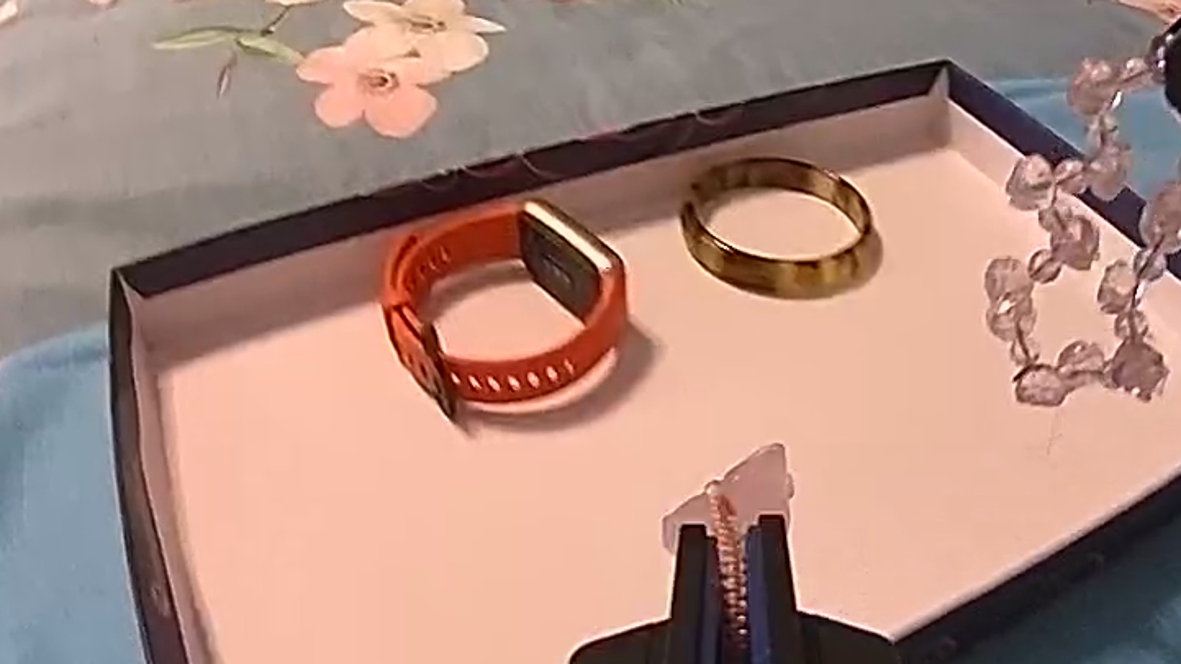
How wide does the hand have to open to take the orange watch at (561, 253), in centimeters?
6.5
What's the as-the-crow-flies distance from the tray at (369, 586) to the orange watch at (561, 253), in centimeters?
10.8
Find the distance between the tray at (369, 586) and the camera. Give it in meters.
0.216
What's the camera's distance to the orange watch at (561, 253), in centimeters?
28.1
